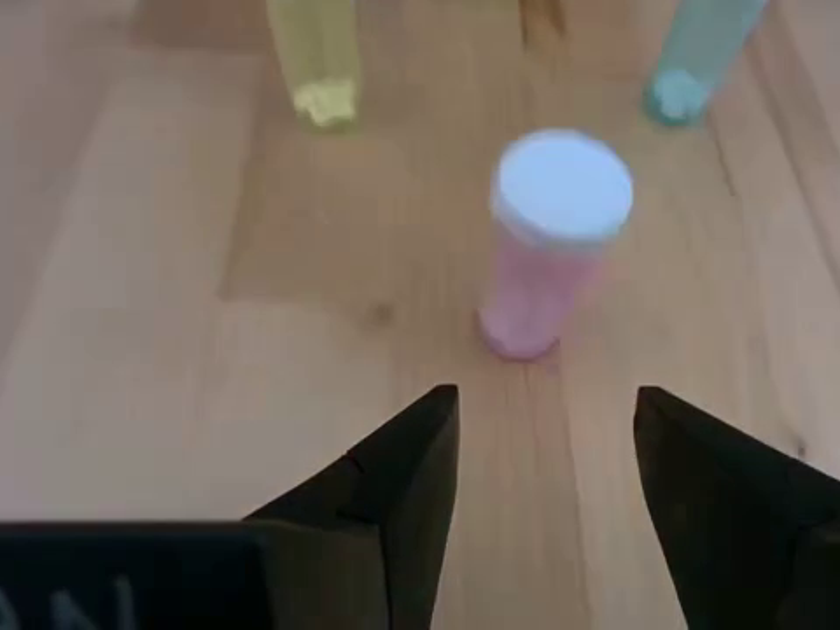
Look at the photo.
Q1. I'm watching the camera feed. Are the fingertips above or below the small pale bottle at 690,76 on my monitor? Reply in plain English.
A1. The fingertips appear below the small pale bottle at 690,76 in the photo.

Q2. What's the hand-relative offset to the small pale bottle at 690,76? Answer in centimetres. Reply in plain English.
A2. 5.5 centimeters right, 6.8 centimeters up and 10.9 centimeters forward, relative to the hand.

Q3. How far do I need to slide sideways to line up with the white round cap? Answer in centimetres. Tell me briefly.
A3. Best guess: 0.3 centimeters right.

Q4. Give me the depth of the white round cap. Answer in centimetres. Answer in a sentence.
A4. I'd say 10.8 centimeters.

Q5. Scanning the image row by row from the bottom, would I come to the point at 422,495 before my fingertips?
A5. Yes.

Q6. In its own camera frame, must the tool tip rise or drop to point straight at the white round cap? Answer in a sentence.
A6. The gripper should go up.

